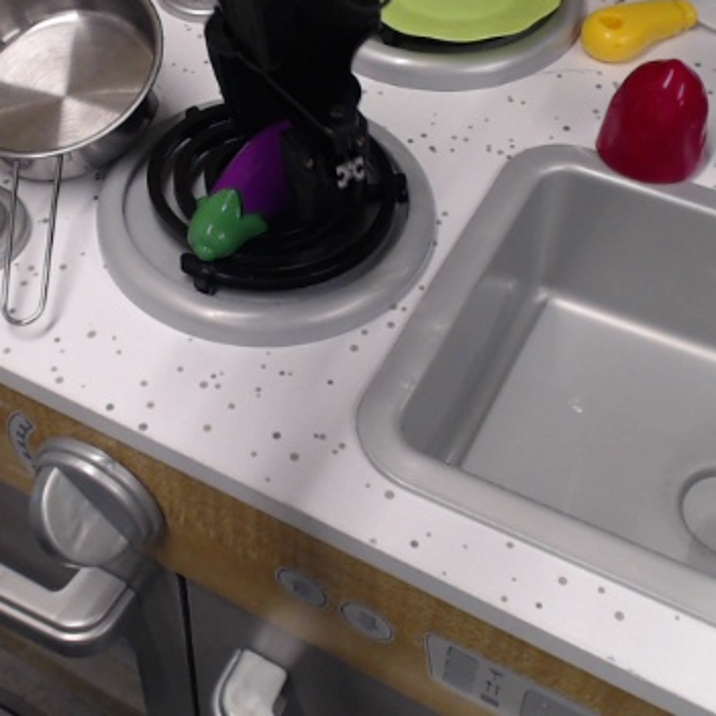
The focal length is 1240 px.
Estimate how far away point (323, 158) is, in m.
0.423
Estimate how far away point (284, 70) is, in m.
0.423
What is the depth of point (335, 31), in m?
0.423
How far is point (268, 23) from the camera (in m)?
0.407
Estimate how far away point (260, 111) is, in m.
0.492
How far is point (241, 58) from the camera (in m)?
0.434
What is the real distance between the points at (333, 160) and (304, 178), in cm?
1.4
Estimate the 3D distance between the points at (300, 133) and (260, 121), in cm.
7.5
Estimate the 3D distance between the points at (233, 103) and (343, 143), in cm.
8.3
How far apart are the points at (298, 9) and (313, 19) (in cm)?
0.8
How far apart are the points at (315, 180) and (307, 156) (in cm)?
1.3
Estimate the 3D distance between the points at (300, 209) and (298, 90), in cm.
5.2
